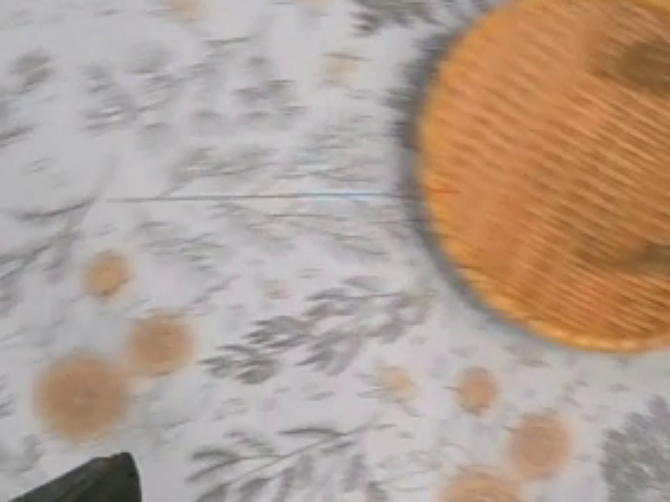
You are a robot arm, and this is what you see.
sensor-to-plate at [539, 170] distance: 47.7 centimetres
pixel [187, 458] depth value: 44.5 centimetres
pixel [661, 427] range from camera: 46.1 centimetres
distance camera to pixel [263, 354]: 45.8 centimetres
pixel [406, 177] distance from lens: 48.3 centimetres
pixel [607, 272] distance from viewpoint: 46.5 centimetres
